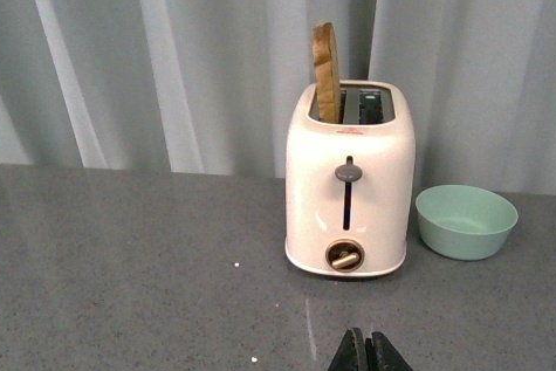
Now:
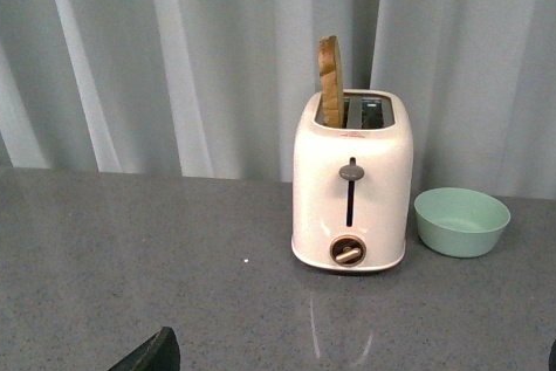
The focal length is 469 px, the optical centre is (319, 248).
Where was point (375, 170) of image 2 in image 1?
[373, 170]
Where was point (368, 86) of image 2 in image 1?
[366, 76]
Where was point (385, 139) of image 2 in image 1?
[384, 136]
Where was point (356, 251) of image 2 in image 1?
[354, 256]
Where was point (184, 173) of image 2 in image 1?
[173, 169]
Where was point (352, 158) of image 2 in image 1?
[349, 157]
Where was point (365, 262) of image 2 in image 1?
[364, 268]
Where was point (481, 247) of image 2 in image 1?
[487, 249]
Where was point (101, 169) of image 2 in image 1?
[85, 164]
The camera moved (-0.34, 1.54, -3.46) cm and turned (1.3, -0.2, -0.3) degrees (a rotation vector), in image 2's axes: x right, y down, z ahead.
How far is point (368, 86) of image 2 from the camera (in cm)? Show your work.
In image 1: (366, 76)
Lens distortion: small
With the camera's turn undone = (366, 76) rotated by (-1.3, 0.2, 0.3) degrees = (368, 88)
Parallax in y = 88 - 86 = 2 px, too small to triangulate
Estimated depth: about 69.4 cm
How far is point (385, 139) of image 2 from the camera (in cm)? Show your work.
In image 1: (384, 136)
Lens distortion: small
With the camera's turn undone = (384, 136) rotated by (-1.3, 0.2, 0.3) degrees = (386, 147)
Parallax in y = 147 - 139 = 8 px, too small to triangulate
Estimated depth: about 46.7 cm
